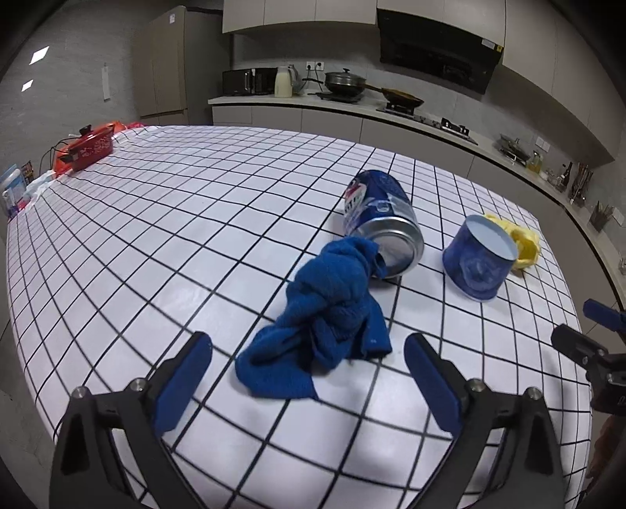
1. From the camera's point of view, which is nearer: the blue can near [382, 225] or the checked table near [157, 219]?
The blue can is nearer the lens.
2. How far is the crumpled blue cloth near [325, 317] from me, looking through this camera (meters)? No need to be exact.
0.13 metres, roughly.
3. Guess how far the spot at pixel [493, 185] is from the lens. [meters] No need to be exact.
1.13 metres, roughly.
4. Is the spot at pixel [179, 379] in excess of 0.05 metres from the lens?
yes
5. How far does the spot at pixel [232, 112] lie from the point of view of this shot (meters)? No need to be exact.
It's 1.56 metres away.
